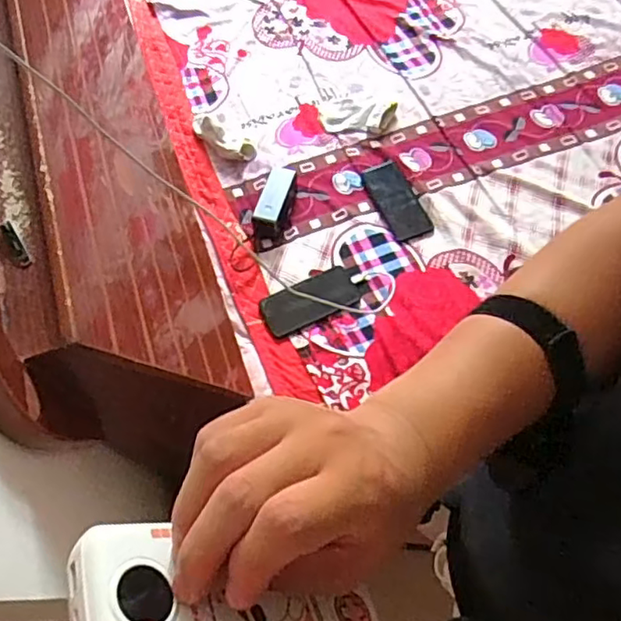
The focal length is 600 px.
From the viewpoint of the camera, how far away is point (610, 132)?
1.18 meters

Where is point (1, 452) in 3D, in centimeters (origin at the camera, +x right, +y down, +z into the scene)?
(-29.4, 13.0, 56.9)

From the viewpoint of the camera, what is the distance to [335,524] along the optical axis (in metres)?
0.23

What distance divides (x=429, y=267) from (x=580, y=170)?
359 millimetres

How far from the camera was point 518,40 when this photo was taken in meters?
1.28

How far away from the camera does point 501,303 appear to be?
0.37 metres

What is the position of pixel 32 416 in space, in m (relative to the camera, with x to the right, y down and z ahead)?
(-0.273, 0.099, 0.584)

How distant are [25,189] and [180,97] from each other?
0.64 metres

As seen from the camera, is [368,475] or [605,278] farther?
[605,278]

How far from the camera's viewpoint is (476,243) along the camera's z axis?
107.8 centimetres

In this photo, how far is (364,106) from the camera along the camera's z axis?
3.916 feet

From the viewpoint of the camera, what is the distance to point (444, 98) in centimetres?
121.8

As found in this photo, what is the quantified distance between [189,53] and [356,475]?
49.62 inches

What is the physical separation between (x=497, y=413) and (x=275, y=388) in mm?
651

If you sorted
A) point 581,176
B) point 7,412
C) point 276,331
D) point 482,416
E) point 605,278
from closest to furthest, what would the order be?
1. point 482,416
2. point 605,278
3. point 7,412
4. point 276,331
5. point 581,176

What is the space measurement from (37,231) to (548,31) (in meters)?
1.16

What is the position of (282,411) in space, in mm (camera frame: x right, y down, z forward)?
(-13, 42, 270)

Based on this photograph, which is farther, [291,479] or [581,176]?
[581,176]

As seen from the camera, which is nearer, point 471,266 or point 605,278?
point 605,278

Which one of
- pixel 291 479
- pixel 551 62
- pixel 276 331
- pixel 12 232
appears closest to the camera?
pixel 291 479

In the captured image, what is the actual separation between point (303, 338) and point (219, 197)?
0.33 m

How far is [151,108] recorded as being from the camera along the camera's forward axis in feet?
4.05

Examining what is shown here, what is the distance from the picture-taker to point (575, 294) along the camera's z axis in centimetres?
35.9
